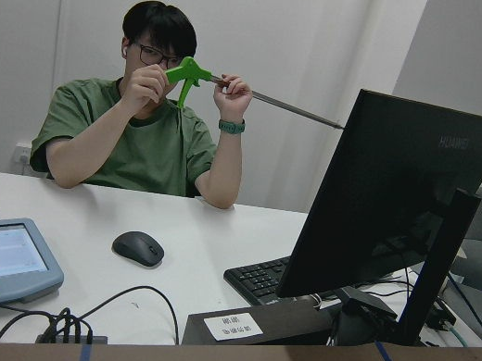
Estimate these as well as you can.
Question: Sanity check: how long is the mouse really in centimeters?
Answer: 9.8 cm

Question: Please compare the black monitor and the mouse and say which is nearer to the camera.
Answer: the black monitor

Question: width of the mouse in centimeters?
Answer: 6.0 cm

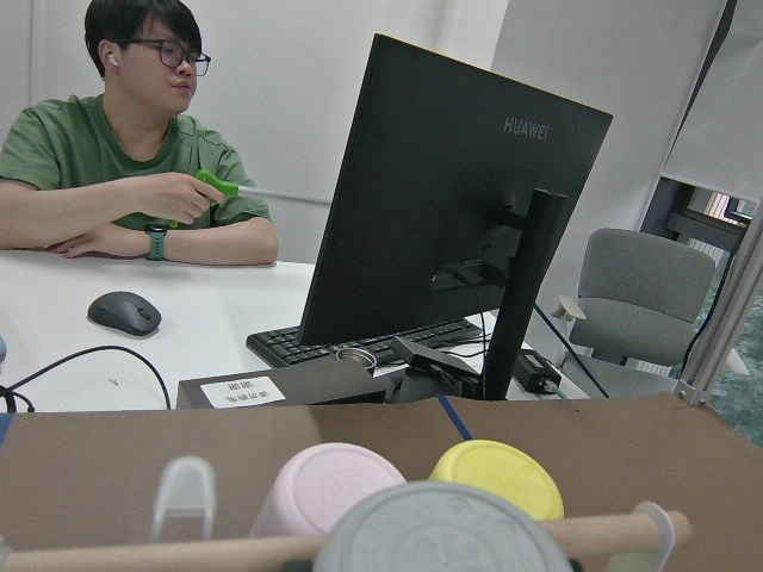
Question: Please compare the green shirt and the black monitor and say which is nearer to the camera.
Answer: the black monitor

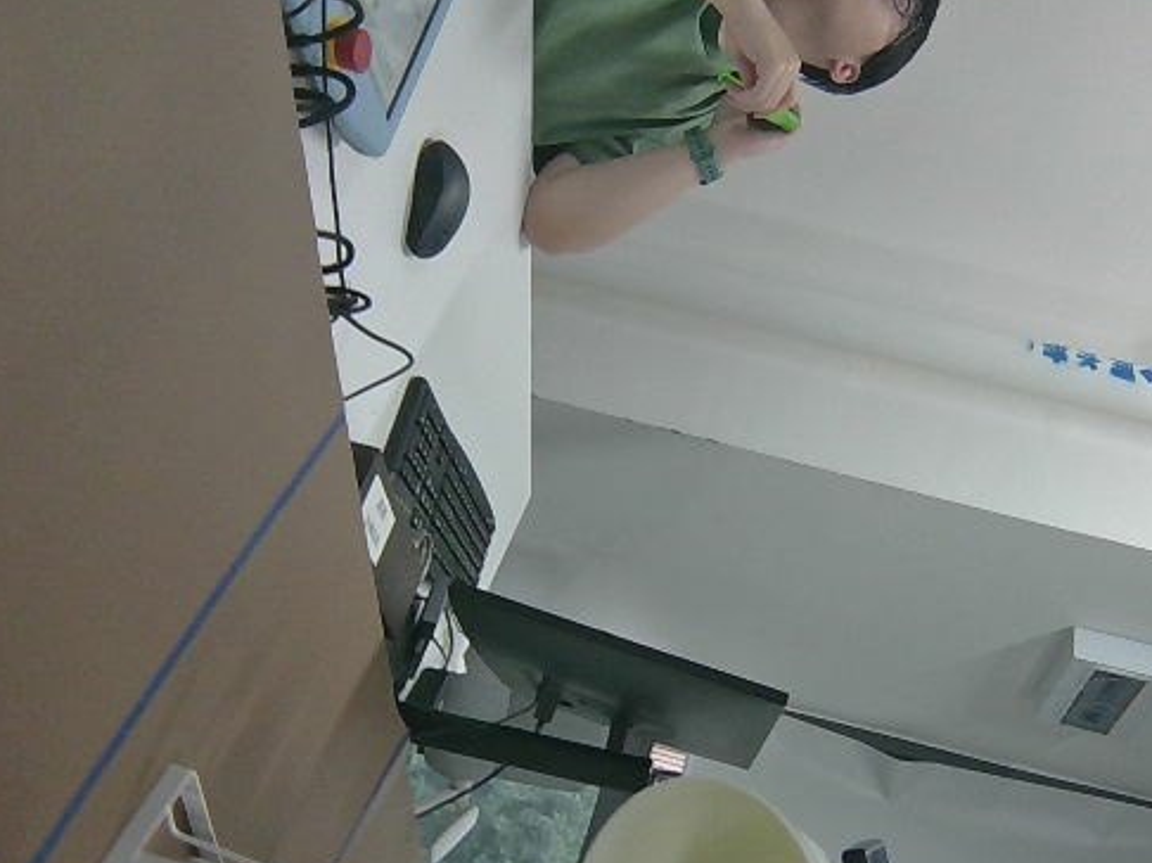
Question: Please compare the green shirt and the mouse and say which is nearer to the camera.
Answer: the mouse

